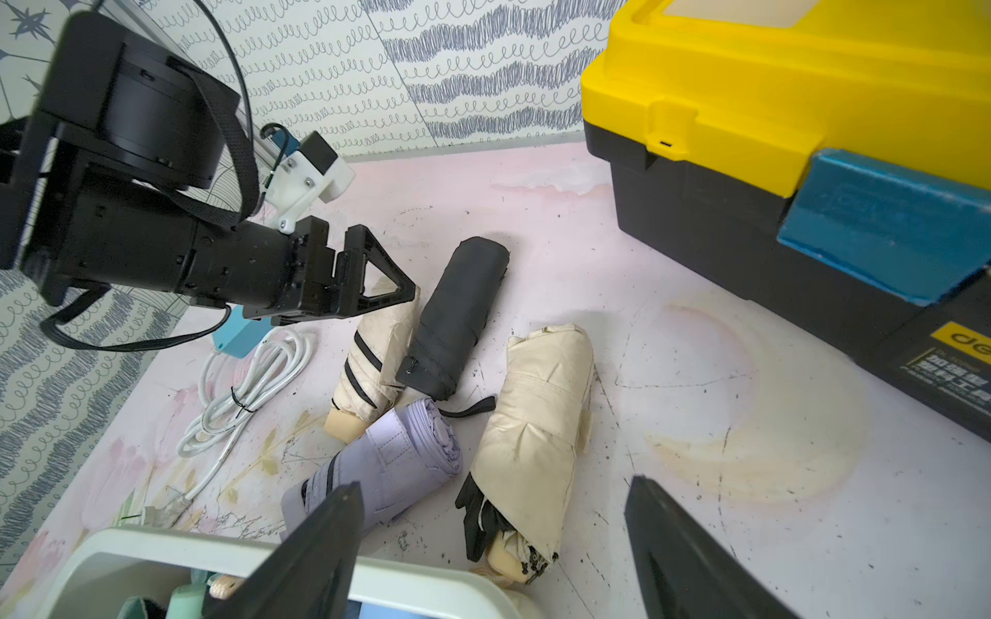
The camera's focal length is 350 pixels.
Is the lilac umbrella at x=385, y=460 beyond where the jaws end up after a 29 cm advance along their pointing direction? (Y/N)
N
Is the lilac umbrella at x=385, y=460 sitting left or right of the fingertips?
left
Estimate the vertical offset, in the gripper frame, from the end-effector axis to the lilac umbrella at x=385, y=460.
14.4 cm down
